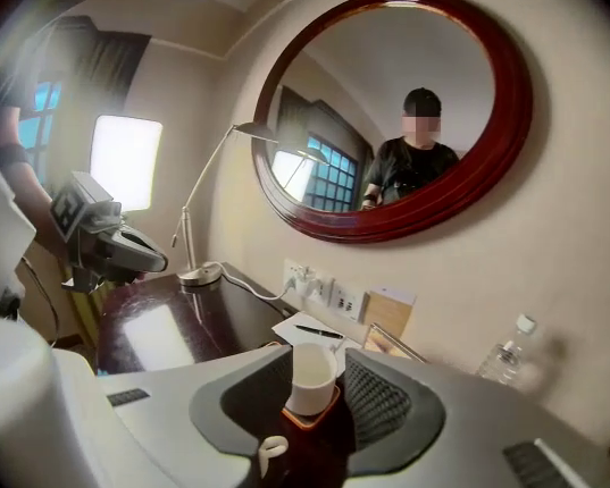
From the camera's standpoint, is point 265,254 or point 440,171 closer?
point 440,171

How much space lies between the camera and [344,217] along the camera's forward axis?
14.63 inches

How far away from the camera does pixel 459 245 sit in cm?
23.5

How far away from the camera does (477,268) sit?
21.3 cm

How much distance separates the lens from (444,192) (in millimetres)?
230

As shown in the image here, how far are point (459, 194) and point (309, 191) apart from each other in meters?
0.337

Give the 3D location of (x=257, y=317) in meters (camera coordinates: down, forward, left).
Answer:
(0.210, 0.463, 0.141)

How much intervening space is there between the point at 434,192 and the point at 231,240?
824mm

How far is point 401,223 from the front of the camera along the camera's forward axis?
0.285 metres

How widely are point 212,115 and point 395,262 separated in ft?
4.441

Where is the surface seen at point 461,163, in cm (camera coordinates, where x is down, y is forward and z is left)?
(-13.9, 20.7, -25.4)

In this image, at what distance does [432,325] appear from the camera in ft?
0.878

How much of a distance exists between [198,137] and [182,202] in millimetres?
442

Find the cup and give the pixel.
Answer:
(312, 380)

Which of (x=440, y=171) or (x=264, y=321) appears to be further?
(x=264, y=321)

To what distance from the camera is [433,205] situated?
0.800ft

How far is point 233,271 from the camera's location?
0.752 metres

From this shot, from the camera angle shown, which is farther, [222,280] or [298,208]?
[222,280]
